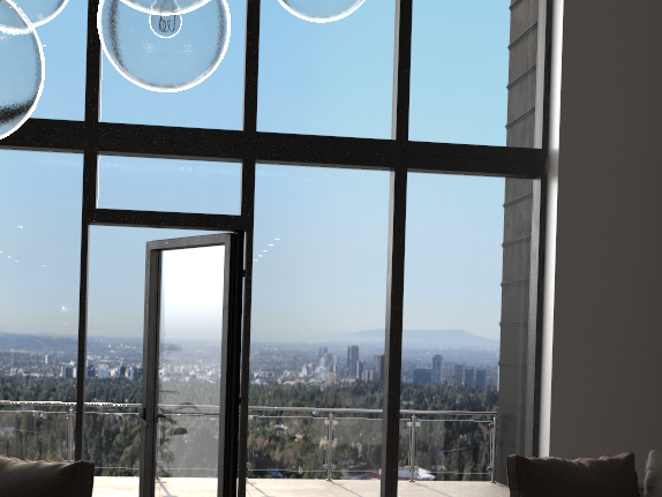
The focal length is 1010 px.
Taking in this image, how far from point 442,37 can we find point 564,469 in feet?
8.90

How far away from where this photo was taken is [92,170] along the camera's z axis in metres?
5.49

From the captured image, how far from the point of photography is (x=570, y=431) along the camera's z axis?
561cm

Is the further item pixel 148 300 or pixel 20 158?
pixel 148 300

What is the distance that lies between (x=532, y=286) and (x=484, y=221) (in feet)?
1.53

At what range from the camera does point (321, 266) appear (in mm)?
5745

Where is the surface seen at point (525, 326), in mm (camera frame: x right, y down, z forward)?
(1133, 461, 5902)

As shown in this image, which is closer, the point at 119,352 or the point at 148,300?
the point at 148,300

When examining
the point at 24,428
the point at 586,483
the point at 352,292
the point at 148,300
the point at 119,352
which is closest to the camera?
the point at 586,483

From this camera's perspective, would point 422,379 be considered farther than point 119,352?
No

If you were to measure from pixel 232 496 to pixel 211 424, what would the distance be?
1.42ft

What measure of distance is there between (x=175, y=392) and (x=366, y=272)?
1.35 metres

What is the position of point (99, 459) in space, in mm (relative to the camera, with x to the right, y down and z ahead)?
(-2308, 2100, 9862)

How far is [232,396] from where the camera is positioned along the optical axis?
5.58 m

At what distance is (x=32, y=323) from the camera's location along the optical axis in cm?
546

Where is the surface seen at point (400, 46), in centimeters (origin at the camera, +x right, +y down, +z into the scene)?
(39, -112, 583)

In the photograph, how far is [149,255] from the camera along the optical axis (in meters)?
6.20

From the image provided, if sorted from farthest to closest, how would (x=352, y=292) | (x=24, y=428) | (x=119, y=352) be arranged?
(x=119, y=352), (x=352, y=292), (x=24, y=428)

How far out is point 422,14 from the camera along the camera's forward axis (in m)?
5.98

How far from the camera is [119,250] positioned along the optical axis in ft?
74.5

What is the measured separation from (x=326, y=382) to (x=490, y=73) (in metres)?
2.03

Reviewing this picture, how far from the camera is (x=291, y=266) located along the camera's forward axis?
18.8 ft

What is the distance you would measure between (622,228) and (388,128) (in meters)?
1.44
